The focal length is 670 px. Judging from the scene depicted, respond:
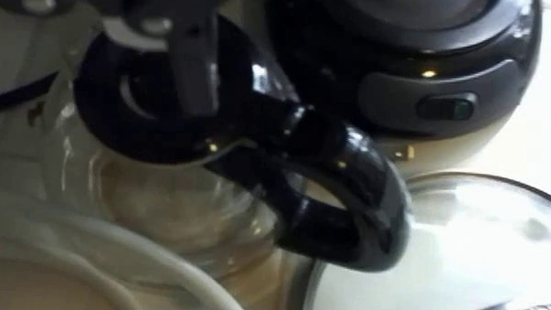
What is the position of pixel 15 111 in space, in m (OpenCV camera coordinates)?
(-0.131, -0.022, 0.338)

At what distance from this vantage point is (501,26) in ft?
0.954

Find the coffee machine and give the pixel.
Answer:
(442, 61)

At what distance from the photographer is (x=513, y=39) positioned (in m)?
0.297

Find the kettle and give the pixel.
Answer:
(168,216)

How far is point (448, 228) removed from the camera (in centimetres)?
32.1

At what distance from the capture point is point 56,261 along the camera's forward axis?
29.7 centimetres

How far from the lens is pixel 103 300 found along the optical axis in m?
0.299

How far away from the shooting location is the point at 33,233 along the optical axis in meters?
0.304

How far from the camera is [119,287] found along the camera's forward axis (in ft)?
0.967

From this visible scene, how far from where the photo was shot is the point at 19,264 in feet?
0.990
